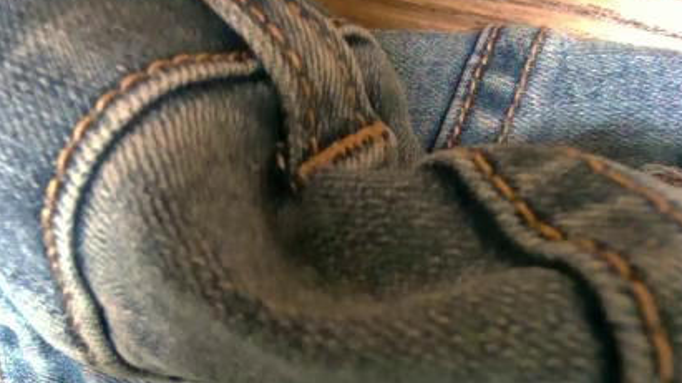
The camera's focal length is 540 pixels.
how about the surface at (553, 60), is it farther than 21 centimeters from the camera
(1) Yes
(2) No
2
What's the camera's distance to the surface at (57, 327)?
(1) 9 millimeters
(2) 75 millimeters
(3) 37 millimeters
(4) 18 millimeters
2
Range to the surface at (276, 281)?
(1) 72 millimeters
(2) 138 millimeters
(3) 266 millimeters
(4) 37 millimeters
1
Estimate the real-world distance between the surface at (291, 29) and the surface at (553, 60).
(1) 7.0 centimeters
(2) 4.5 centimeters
2
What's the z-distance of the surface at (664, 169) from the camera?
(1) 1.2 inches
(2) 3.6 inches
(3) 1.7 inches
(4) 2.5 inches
2
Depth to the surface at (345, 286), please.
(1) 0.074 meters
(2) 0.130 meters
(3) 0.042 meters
1
